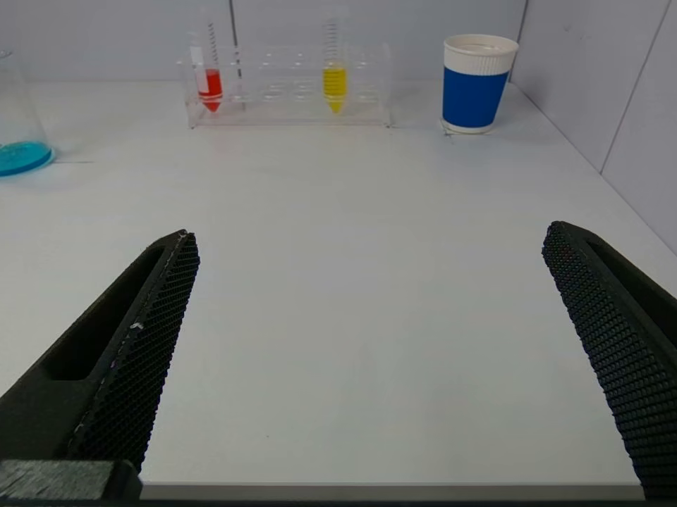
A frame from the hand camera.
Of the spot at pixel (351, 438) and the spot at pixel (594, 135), the spot at pixel (594, 135) is higher.
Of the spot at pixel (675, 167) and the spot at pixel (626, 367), the spot at pixel (626, 367) is higher.
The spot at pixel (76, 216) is 0.000 metres above the table.
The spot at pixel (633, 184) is 0.016 metres above the table.
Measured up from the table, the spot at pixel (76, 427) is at 0.150 metres.
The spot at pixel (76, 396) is 0.150 metres above the table.
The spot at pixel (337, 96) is 0.032 metres above the table.
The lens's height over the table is 0.211 metres.
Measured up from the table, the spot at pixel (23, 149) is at 0.020 metres.
